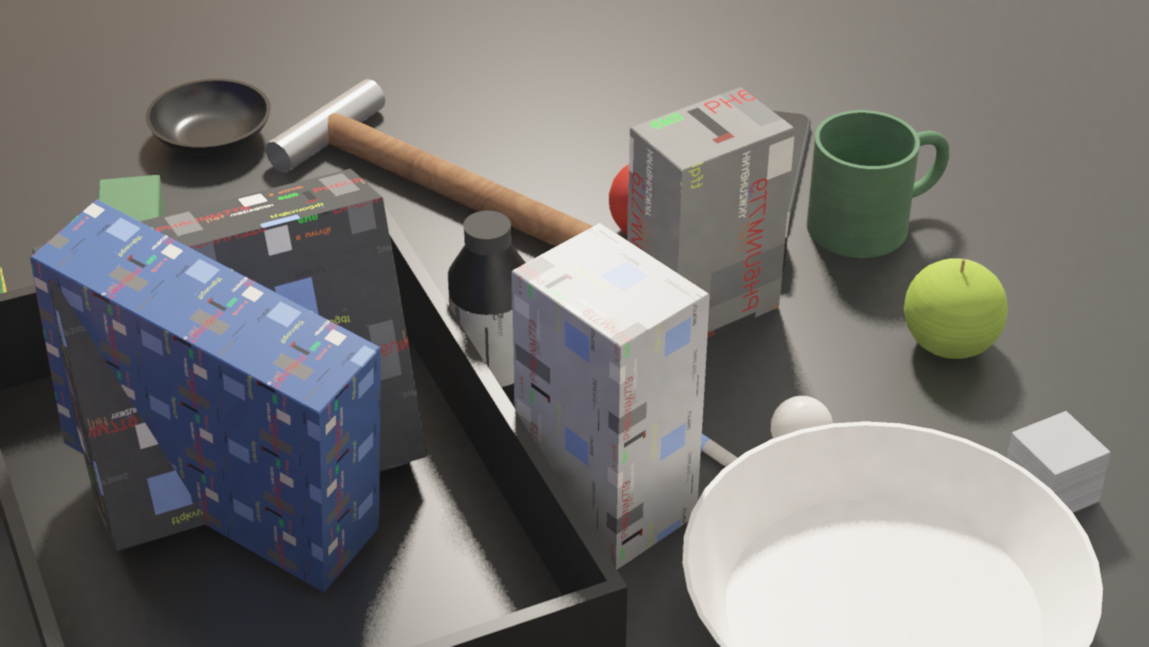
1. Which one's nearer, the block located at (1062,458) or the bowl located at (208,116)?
The block.
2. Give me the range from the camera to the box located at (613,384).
108.6 centimetres.
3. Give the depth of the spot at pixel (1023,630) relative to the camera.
113.5 centimetres.
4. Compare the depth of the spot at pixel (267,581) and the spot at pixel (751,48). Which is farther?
The spot at pixel (751,48).
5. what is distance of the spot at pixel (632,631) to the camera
114.0 centimetres.
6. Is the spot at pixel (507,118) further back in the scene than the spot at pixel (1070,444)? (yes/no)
Yes.
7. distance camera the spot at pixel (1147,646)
113.1 centimetres.
